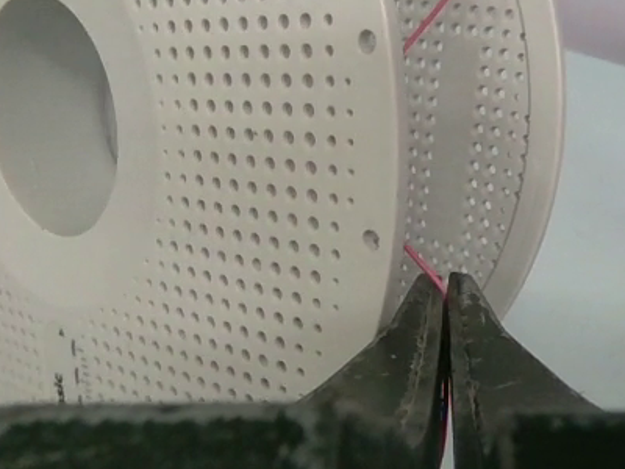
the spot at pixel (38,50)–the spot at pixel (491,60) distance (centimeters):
11.5
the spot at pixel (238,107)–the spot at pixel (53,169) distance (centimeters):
8.4
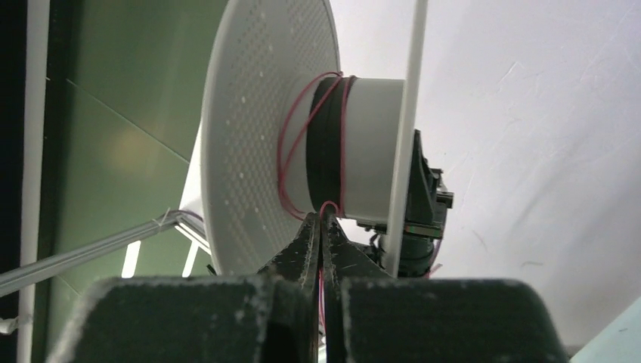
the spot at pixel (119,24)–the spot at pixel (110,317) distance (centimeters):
212.3
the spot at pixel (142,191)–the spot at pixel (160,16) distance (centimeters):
95.9
